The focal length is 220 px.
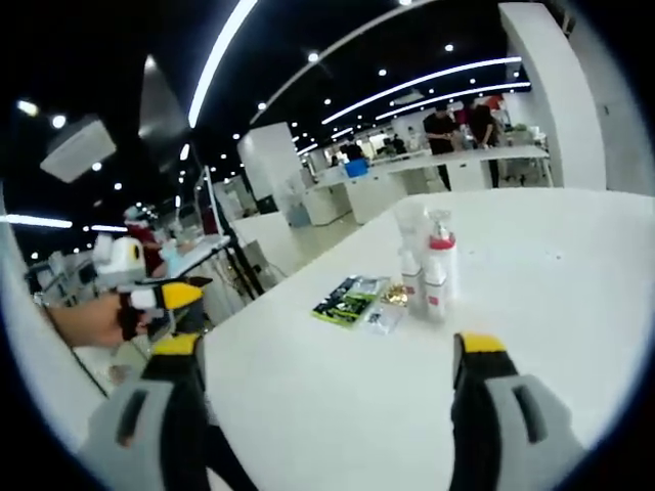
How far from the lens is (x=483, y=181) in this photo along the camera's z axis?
1690 millimetres

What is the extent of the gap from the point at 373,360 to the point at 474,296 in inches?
8.21

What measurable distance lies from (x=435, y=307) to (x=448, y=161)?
7.179 feet

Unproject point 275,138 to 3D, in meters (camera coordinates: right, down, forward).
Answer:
(-1.221, -2.379, 4.371)

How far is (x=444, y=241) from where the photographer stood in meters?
0.275

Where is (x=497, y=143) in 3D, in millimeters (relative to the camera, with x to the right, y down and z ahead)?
(2461, -1451, 2148)

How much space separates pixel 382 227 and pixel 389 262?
0.931 feet

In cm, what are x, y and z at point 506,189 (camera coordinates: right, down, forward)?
(77.0, -23.2, 67.6)

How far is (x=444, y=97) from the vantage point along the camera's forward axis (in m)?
4.310

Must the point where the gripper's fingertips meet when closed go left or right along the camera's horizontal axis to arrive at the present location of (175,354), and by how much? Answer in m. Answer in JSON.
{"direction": "left", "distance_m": 0.083}

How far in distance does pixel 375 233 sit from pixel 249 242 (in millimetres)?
1516

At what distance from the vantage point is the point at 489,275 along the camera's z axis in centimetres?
33.0

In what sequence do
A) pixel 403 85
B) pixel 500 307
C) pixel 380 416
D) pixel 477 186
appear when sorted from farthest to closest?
pixel 403 85 → pixel 477 186 → pixel 500 307 → pixel 380 416

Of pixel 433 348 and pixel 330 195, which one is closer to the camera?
pixel 433 348

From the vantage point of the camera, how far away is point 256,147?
4.118 metres

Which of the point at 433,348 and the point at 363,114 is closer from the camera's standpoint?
the point at 433,348

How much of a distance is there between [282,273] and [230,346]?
176.6 centimetres

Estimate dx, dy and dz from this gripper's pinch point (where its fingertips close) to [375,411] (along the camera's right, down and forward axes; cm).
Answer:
(4.5, 15.3, 7.1)

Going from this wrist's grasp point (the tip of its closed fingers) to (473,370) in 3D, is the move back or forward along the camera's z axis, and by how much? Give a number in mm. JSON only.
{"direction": "back", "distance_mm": 67}

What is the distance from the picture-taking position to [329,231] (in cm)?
351.7

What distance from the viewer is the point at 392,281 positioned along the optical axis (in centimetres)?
45.2

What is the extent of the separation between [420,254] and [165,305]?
1.183 feet

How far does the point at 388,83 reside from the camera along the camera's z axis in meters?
3.771

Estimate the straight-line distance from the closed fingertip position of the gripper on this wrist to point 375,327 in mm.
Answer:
245

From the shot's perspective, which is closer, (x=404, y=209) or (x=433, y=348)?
(x=433, y=348)

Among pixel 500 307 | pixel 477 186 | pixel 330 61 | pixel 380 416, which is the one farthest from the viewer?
pixel 330 61

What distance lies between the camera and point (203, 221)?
79.2 cm
